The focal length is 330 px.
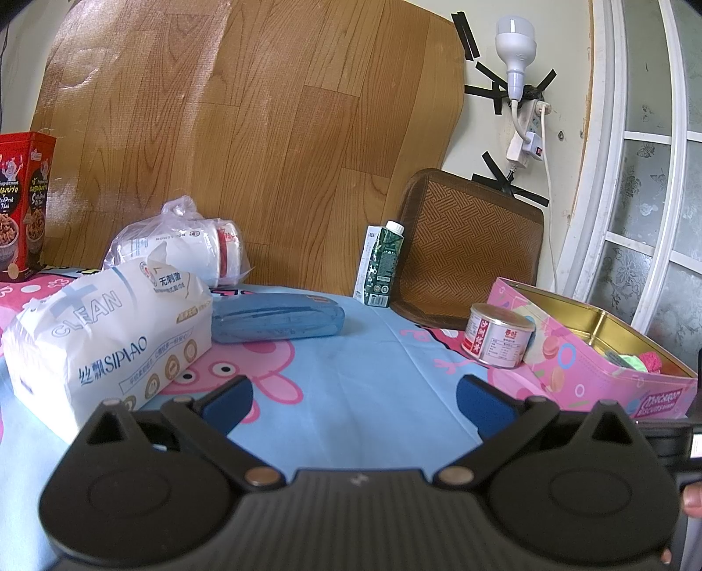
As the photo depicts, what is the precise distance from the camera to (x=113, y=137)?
34.8cm

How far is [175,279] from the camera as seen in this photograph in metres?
0.21

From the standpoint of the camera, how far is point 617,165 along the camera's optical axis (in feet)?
1.81

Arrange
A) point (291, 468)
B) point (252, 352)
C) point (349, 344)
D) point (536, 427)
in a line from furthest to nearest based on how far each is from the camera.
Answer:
point (349, 344)
point (252, 352)
point (291, 468)
point (536, 427)

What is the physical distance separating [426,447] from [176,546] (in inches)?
7.37

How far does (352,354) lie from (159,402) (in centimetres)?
17.9

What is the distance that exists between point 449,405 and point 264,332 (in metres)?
0.17

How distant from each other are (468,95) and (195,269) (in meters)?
0.54

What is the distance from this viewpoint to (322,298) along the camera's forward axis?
34.3cm

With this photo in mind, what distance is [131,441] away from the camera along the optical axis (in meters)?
0.06

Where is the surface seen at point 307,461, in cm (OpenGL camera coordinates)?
(-2.9, -8.9, -16.6)

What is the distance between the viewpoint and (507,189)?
0.57 meters

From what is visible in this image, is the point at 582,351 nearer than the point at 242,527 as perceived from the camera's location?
No

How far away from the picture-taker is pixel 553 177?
611mm

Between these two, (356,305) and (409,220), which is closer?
(356,305)

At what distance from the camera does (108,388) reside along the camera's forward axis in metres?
0.12

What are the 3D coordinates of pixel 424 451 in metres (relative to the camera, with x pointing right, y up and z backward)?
(0.042, -0.096, -0.194)

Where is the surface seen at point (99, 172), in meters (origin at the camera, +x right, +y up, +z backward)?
(-0.407, 0.203, -0.360)

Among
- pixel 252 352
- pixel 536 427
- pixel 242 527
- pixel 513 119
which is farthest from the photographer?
pixel 513 119

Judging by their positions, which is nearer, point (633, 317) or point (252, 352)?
point (252, 352)

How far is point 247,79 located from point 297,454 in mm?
486

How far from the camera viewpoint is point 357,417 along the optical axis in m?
0.21

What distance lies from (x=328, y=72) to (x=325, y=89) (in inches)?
1.16
